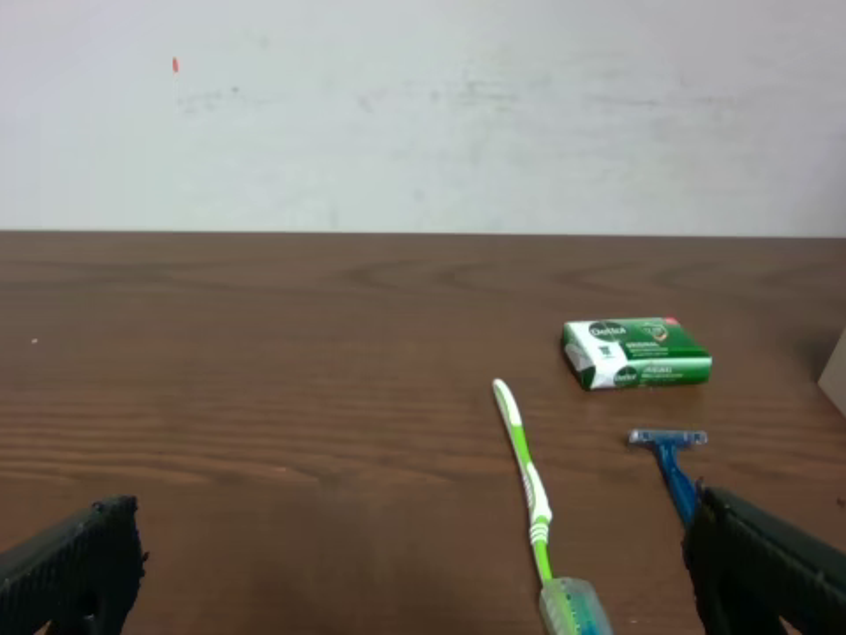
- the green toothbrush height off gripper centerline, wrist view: 15 cm down
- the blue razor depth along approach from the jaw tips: 20 cm
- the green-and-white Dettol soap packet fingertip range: 33 cm
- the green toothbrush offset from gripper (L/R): 7 cm to the right
